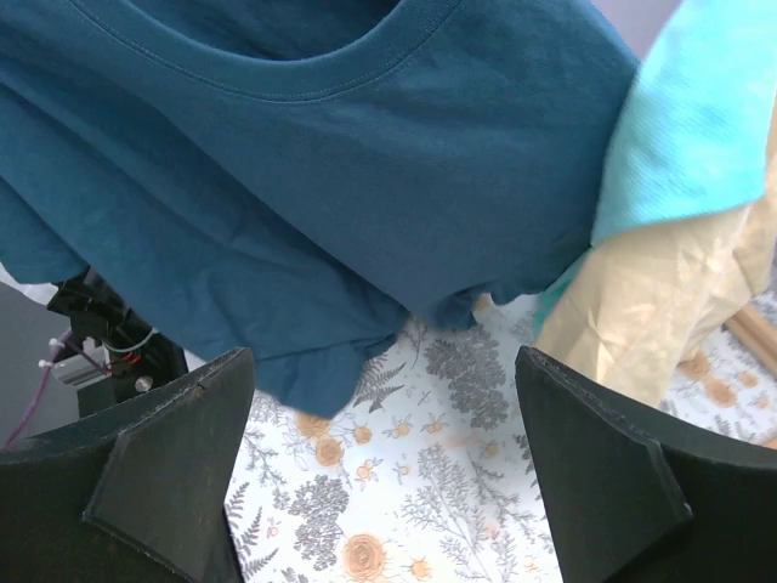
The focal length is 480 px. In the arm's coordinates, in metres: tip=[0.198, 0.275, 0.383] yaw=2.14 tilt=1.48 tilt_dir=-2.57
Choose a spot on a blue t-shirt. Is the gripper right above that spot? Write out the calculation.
Blue t-shirt: pixel (287, 175)
Spot straight below the gripper: (411, 536)
Error right in the image ≈ -0.060 m
Error up in the image ≈ 0.145 m
Image right, in the arm's axes = (cos(yaw), sin(yaw)) = (cos(2.14), sin(2.14)) = (-0.539, 0.842)
Image up, in the arm's axes = (-sin(yaw), cos(yaw)) = (-0.842, -0.539)
Move = error right * image right + error up * image up = -0.060 * (-0.539, 0.842) + 0.145 * (-0.842, -0.539) = (-0.090, -0.129) m
Target = tip + move = (0.198, 0.275) + (-0.090, -0.129) = (0.108, 0.146) m
Distance to move = sqrt((-0.090)^2 + (-0.129)^2) = 0.157 m
Lined up (within 0.02 m)? 0.157 >= 0.02, so no
